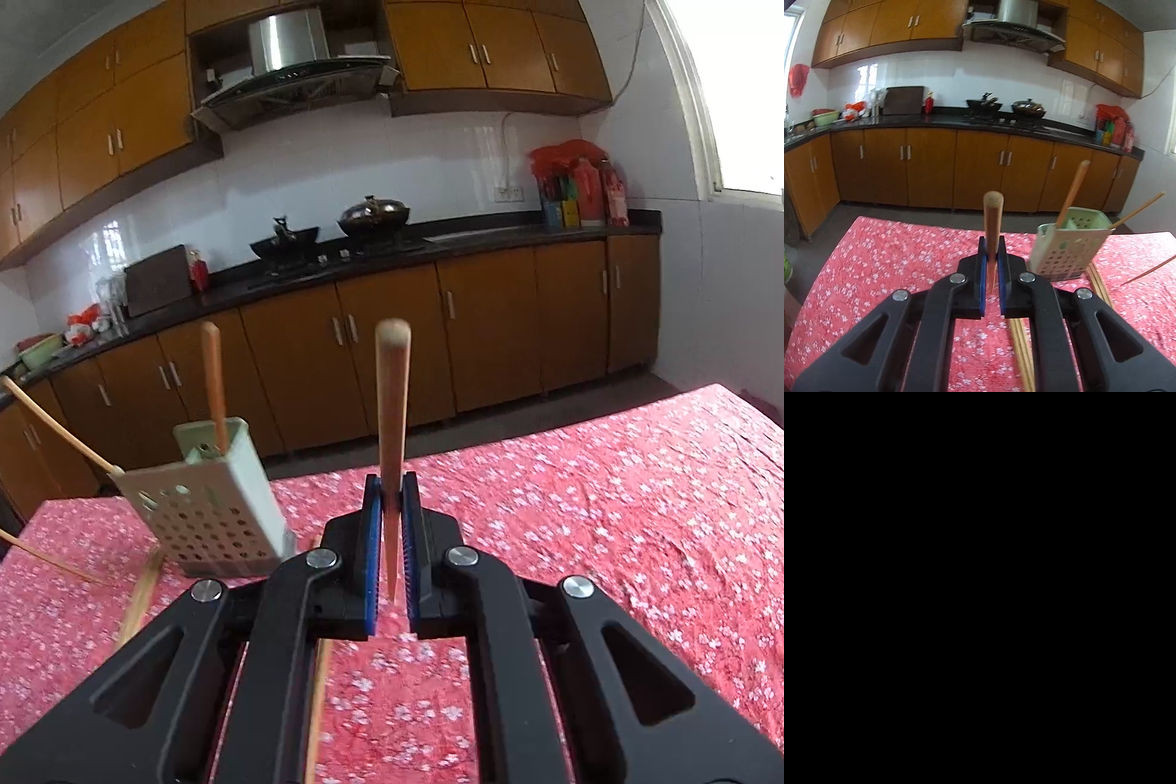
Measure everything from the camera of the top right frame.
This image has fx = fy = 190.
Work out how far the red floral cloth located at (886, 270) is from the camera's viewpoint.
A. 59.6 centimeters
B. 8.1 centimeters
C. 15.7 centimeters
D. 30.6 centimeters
D
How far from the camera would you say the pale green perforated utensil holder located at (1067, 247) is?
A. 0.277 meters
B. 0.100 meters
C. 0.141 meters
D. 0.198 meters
A
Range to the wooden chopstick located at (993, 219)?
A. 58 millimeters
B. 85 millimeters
B
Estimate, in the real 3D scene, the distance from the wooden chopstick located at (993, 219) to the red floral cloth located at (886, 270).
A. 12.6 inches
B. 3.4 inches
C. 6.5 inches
A
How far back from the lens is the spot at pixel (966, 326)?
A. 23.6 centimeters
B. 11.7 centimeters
A
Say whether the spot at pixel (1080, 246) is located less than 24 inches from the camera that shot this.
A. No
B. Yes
B
